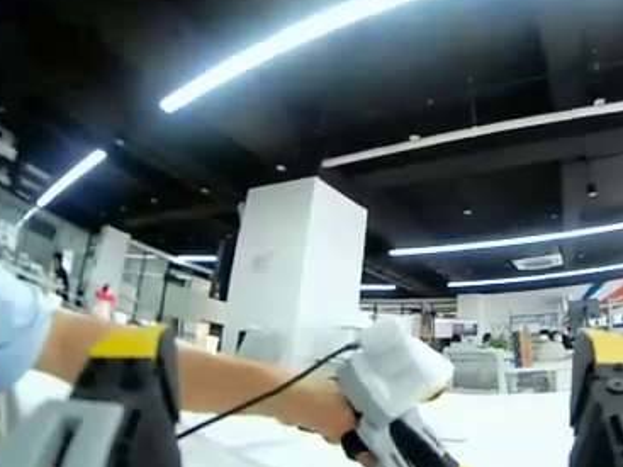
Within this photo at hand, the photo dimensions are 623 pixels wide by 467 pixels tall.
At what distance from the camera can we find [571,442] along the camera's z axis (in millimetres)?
381

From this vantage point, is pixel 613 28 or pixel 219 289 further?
pixel 219 289

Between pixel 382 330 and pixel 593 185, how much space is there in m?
4.41

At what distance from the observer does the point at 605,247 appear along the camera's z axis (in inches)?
175.83

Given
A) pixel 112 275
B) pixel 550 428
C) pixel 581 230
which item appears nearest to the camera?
pixel 550 428

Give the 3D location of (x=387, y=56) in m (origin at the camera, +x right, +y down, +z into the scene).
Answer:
(0.563, -1.362, 2.478)

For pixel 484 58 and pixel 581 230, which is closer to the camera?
pixel 484 58

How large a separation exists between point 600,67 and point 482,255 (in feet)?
11.37

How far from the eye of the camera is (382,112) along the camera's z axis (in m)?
3.08

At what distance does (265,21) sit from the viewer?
91.95 inches

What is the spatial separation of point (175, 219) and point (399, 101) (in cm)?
419.3

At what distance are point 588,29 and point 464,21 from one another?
98.7cm

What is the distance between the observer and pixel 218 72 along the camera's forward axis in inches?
97.68

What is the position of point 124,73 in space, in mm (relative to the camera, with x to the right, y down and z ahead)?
(-1968, -1492, 3006)

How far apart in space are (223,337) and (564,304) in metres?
5.00

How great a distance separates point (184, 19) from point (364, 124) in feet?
6.33

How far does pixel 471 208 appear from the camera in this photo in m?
4.33

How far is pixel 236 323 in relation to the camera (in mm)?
3780

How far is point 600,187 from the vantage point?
129.55 inches

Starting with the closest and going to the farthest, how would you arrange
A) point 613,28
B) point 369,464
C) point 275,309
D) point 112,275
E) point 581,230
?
point 369,464 → point 613,28 → point 275,309 → point 581,230 → point 112,275

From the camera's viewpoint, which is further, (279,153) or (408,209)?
(408,209)

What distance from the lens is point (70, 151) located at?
4.58 metres

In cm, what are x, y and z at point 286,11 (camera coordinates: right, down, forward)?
(-24.5, -158.4, 222.9)
